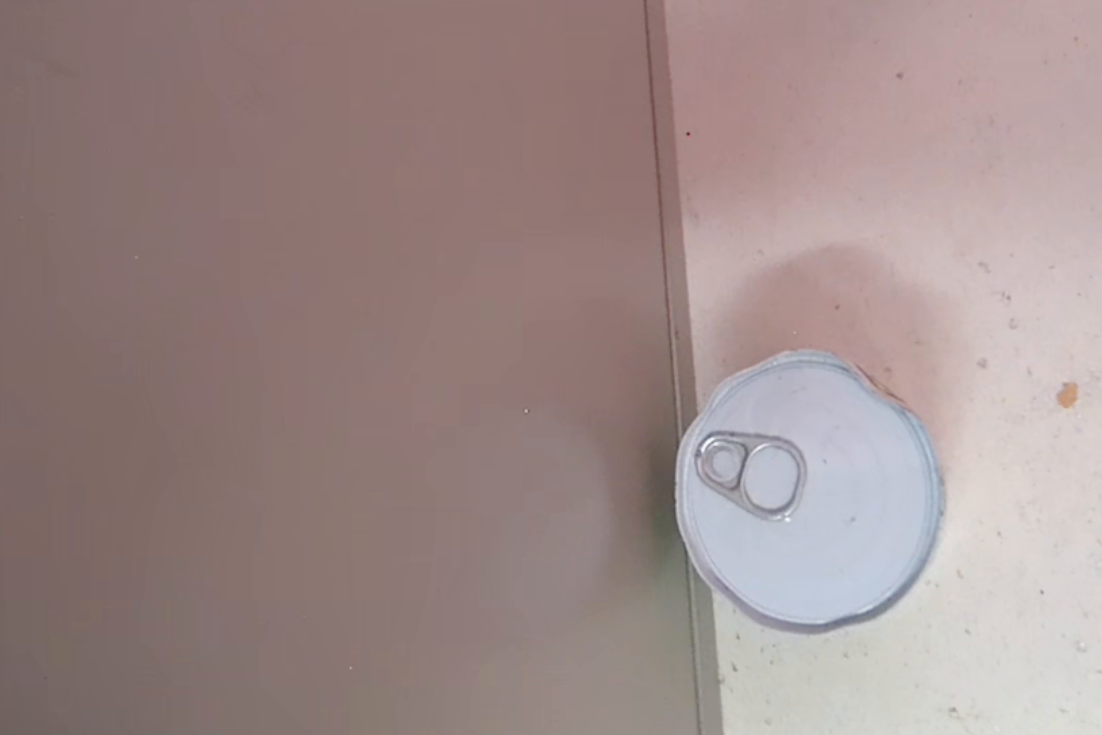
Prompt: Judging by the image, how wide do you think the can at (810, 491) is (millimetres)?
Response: 74

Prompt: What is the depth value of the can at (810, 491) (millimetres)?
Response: 258

